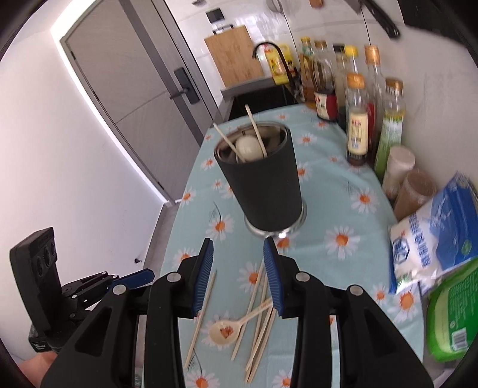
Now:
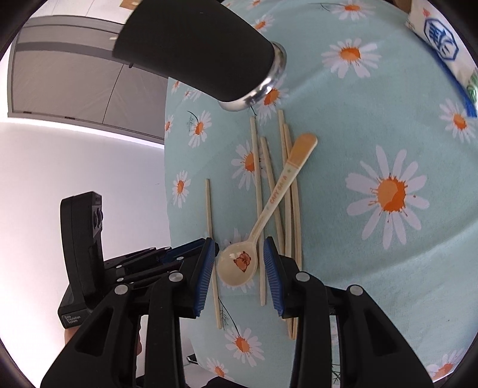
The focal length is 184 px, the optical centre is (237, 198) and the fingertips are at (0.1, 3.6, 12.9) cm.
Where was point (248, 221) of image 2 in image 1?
[238, 311]
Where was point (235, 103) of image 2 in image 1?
[257, 231]
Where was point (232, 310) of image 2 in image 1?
[202, 359]
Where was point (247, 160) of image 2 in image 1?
[251, 275]
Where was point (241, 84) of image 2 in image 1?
[268, 221]
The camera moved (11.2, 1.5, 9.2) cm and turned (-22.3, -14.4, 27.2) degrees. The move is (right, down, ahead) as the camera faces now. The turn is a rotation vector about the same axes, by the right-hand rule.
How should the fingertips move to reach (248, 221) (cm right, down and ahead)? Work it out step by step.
Same point in image 1: (238, 311)
Lens distortion: too large to triangulate
Depth ~ 18.1 cm
Right of the camera = (x - centre x) * depth / focal length = (248 - 237) * 18.1 / 184 = 1.1 cm
Down from the camera = (y - centre y) * depth / focal length = (221 - 198) * 18.1 / 184 = 2.3 cm
Offset = (right, down, depth) - fingertips = (1.1, 2.3, 18.1) - (0.1, 3.6, 12.9) = (1.0, -1.3, 5.2) cm
Would the fingertips close on that exact spot? no
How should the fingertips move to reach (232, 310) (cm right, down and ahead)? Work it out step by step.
Same point in image 1: (202, 359)
Lens distortion: too large to triangulate
Depth ~ 18.2 cm
Right of the camera ~ -0.5 cm
Down from the camera ~ 12.8 cm
Offset = (right, down, depth) - fingertips = (-0.5, 12.8, 18.2) - (0.1, 3.6, 12.9) = (-0.6, 9.2, 5.3) cm
Would the fingertips close on that exact spot? no
